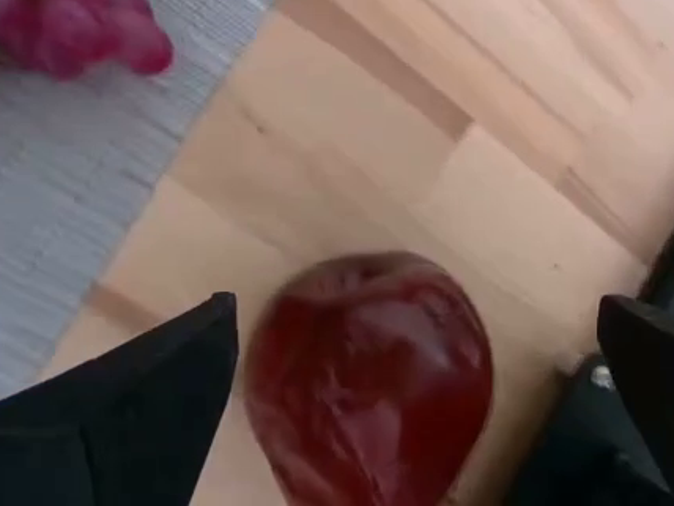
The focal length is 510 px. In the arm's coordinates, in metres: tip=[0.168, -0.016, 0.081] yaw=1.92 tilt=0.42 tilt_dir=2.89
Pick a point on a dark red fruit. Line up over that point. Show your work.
Dark red fruit: pixel (369, 380)
Going straight down, the gripper lands at: (360, 278)
Offset right in the image ≈ -0.001 m
Offset up in the image ≈ -0.029 m
Image right, in the arm's axes = (cos(yaw), sin(yaw)) = (cos(1.92), sin(1.92)) = (-0.342, 0.940)
Image up, in the arm's axes = (-sin(yaw), cos(yaw)) = (-0.940, -0.342)
Move = offset right × image right + offset up × image up = -0.001 × (-0.342, 0.940) + (-0.029) × (-0.940, -0.342) = (0.028, 0.009) m
New position = tip + move = (0.168, -0.016) + (0.028, 0.009) = (0.196, -0.007) m
Distance to move = √(0.028² + 0.009²) = 0.029 m
Lined up before the move (within 0.02 m)? 0.029 ≥ 0.02, so no
